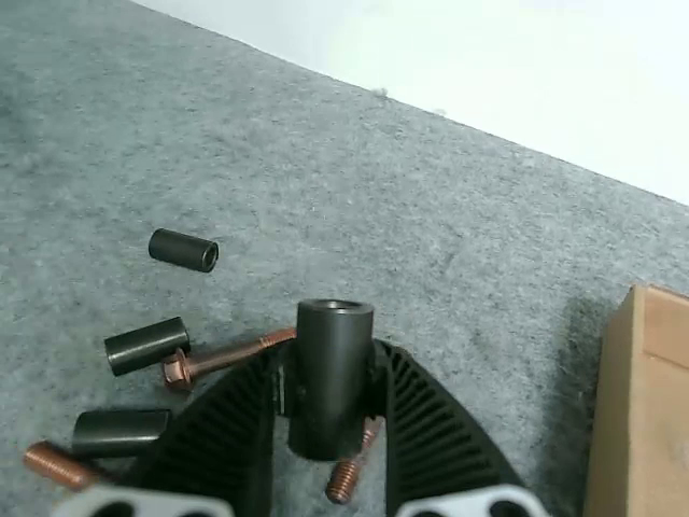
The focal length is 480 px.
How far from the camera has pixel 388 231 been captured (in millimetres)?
314

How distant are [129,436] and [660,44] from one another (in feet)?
1.326

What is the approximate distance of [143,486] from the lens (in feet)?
0.238

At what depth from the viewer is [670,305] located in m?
0.241

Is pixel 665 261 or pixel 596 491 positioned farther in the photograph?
pixel 665 261

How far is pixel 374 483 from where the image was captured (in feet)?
0.637

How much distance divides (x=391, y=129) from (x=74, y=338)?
28.8 cm

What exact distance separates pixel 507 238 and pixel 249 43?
0.352 meters

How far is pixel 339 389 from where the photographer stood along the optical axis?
0.385 ft

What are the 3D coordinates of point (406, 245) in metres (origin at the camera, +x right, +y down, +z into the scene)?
(0.031, -0.009, 0.306)

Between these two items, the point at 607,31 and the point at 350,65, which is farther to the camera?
the point at 350,65

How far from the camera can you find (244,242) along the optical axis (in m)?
0.288

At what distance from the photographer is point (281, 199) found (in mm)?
323

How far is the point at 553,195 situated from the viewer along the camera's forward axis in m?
0.372

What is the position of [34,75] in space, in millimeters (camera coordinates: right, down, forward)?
(-266, -152, 400)

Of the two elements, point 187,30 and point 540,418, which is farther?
point 187,30

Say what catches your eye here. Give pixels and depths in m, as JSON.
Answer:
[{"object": "upright black sleeve", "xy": [333, 324], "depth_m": 0.118}]

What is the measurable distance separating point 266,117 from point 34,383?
0.265 meters
